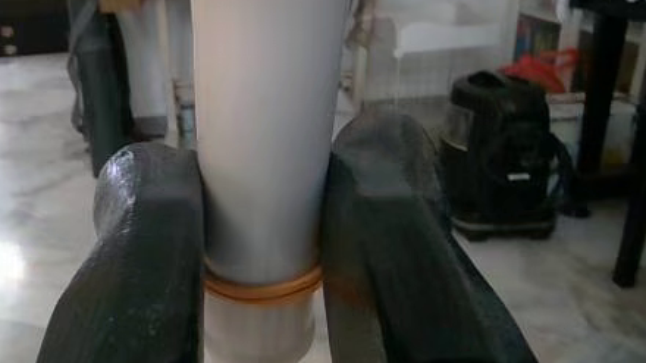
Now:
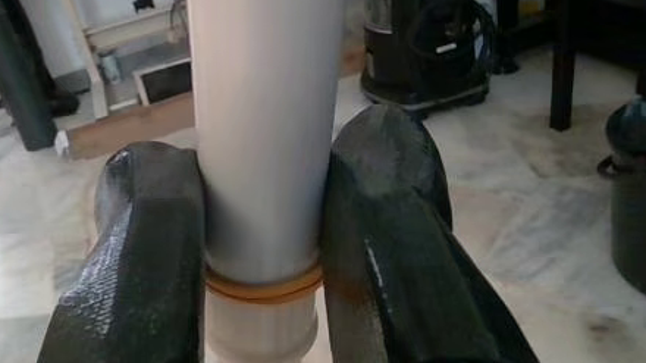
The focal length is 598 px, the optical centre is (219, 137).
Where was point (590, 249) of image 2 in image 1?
out of view
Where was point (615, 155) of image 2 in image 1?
out of view
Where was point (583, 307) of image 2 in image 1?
out of view
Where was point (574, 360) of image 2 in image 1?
out of view
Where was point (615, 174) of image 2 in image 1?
out of view
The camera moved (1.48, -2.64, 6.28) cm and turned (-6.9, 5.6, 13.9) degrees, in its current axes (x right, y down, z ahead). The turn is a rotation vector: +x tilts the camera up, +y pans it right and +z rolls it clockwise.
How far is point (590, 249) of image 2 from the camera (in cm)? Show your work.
In image 1: out of view, so can't triangulate
Estimated depth ~ 110.5 cm
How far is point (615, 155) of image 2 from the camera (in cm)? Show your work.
In image 1: out of view, so can't triangulate
Estimated depth ~ 94.9 cm
